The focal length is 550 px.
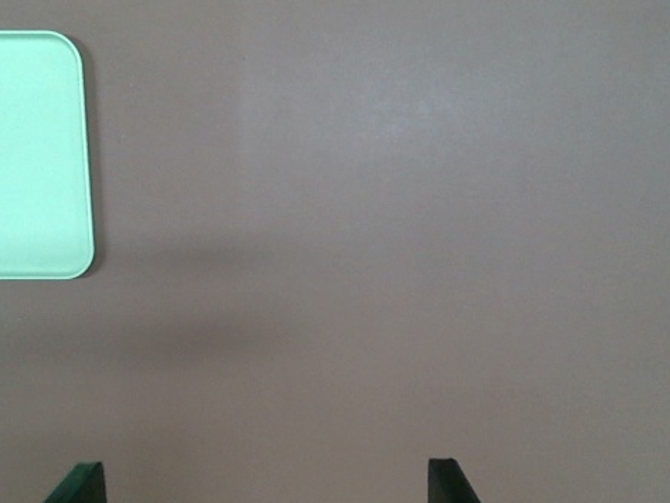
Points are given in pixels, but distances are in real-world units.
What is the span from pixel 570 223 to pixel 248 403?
425 mm

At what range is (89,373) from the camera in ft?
2.05

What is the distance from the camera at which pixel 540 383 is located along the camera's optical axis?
0.66 metres

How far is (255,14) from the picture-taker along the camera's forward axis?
58.2 cm

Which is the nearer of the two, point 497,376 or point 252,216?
point 252,216

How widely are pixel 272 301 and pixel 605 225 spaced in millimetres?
388

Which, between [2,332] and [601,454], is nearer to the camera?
[2,332]

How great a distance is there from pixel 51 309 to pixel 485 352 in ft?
1.66

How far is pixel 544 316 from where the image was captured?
25.54 inches

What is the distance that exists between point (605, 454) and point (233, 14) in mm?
672

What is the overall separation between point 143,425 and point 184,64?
41.9cm

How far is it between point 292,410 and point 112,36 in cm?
46.4

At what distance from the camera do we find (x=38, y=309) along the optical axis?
611mm

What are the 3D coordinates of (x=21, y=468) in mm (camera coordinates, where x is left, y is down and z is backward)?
(383, 265, -637)

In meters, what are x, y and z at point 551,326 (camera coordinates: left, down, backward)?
(-0.252, 0.088, -0.651)

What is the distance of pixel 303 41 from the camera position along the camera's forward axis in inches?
23.18

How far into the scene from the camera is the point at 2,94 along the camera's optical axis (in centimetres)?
57.4

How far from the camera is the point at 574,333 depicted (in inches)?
25.74

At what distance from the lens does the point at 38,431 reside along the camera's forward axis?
631 mm

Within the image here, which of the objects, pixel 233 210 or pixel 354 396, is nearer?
pixel 233 210

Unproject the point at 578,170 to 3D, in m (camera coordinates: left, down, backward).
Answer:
(-0.270, -0.089, -0.627)
